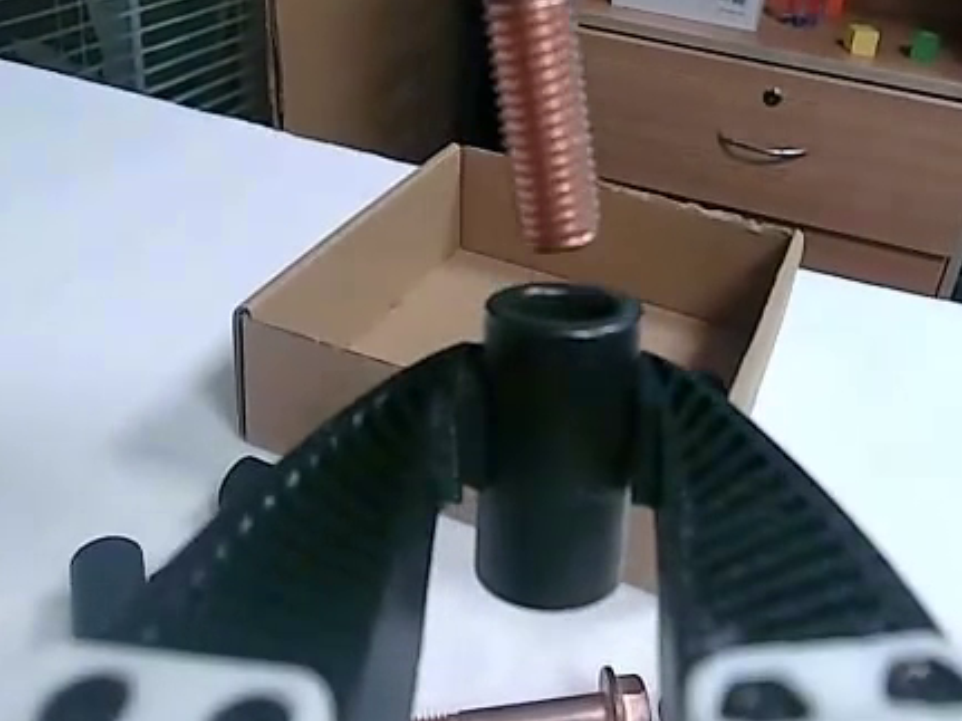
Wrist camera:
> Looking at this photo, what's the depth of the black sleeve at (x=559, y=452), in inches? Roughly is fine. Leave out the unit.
5
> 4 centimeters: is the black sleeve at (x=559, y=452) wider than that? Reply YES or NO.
NO.
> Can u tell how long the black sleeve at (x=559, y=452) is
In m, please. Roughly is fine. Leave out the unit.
0.04
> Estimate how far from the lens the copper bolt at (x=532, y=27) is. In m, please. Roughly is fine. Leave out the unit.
0.10
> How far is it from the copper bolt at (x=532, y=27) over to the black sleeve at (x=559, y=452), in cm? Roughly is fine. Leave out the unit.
5
